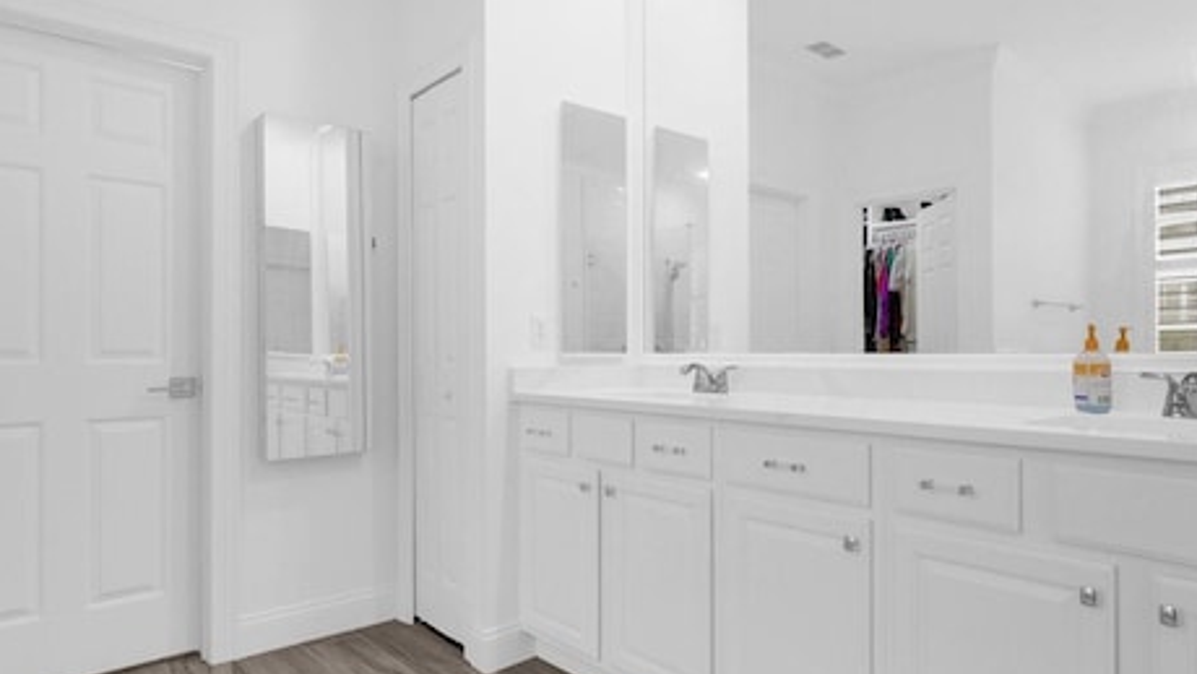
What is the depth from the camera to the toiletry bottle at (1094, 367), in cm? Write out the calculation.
Opposite edges: (1091, 323), (1091, 413)
Physical size across the view ≈ 20.3 cm
Size in the image = 413 − 323 = 90 px
Focal length ≈ 800 px
Distance = focal length × physical size ÷ size in the image = 800 × 20.3 ÷ 90 = 180.4 cm
